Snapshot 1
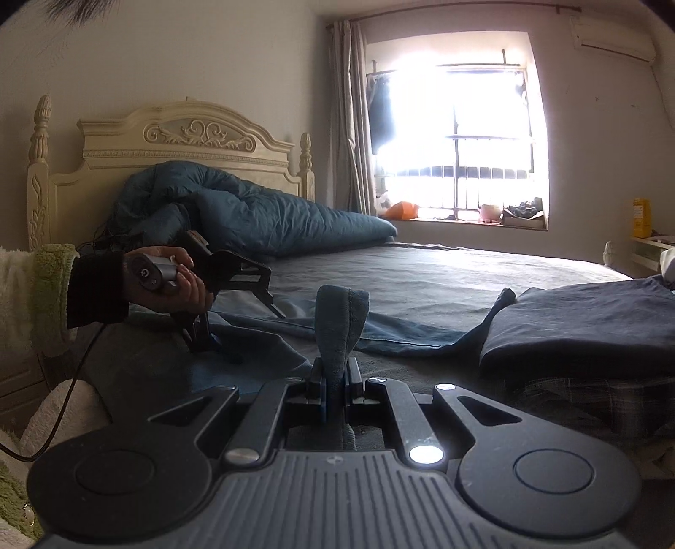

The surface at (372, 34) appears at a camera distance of 204.2 cm.
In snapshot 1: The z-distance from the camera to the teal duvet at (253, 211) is 110.3 cm.
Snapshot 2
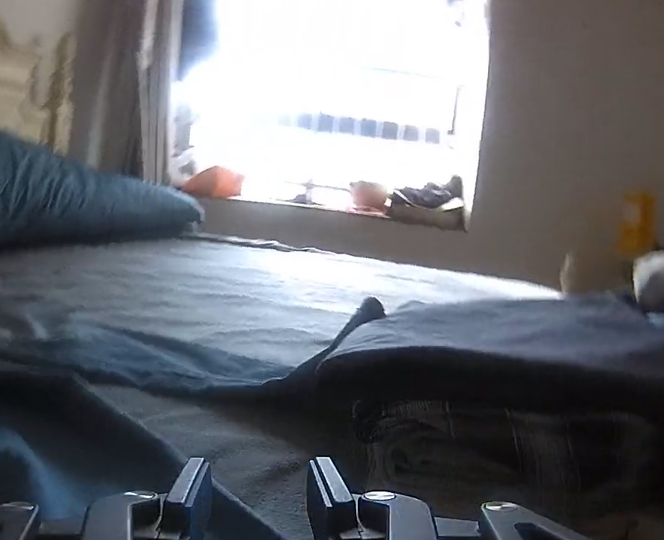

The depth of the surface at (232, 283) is 102.8 cm.
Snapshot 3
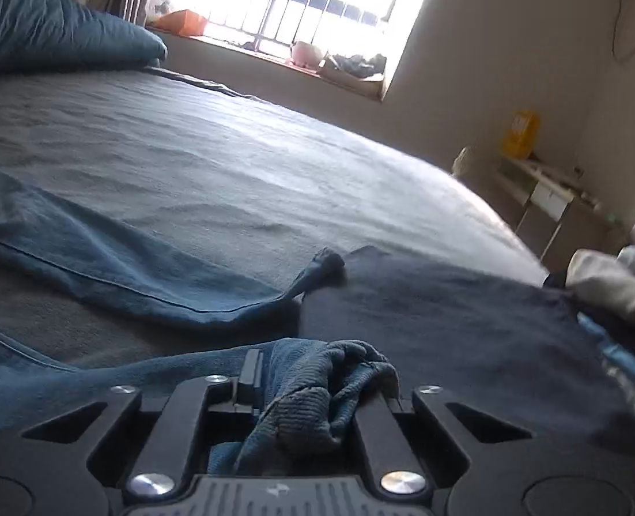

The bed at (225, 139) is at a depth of 84.9 cm.
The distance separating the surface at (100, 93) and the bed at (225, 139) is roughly 35.6 cm.
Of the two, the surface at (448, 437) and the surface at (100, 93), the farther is the surface at (100, 93).
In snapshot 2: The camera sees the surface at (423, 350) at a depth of 27.7 cm.
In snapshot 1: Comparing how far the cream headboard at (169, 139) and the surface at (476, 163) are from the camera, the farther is the surface at (476, 163).
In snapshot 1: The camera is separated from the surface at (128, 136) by 100.8 cm.
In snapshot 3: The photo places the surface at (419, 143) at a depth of 219.9 cm.
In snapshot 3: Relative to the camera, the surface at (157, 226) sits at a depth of 46.2 cm.
